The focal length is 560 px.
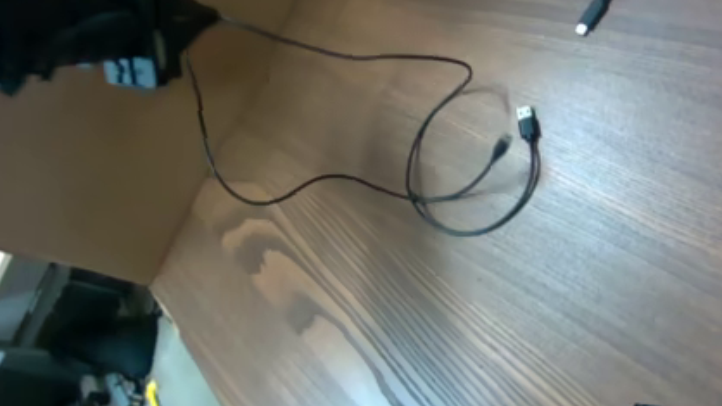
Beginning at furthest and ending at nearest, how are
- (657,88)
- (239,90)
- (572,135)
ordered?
1. (239,90)
2. (572,135)
3. (657,88)

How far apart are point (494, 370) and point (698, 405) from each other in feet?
0.49

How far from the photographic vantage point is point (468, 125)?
21.15 inches

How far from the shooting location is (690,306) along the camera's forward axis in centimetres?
37.0

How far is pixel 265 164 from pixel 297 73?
128 millimetres

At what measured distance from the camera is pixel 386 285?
1.810 ft

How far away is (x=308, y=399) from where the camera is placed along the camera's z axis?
0.58 metres

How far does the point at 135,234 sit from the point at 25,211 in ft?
0.48

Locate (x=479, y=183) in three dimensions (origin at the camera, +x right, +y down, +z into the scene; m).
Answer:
(0.108, -0.017, 0.511)

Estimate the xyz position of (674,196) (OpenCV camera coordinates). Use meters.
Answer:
(0.226, -0.005, 0.397)

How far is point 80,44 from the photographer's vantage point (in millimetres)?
403

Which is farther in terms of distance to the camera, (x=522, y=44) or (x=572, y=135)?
(x=522, y=44)

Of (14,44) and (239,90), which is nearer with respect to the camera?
(14,44)

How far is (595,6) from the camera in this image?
0.48 meters

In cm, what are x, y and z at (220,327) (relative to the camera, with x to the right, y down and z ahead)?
(-17.9, 15.9, 71.3)

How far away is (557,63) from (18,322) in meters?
2.45

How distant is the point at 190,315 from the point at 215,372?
103 millimetres

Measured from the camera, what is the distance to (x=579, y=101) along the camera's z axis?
1.536ft

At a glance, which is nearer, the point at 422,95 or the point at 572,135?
the point at 572,135

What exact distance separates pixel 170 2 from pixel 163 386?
2106mm

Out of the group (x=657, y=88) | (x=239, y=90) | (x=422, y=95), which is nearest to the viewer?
(x=657, y=88)

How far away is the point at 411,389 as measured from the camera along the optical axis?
49.8 cm

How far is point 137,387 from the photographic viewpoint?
231.8 cm
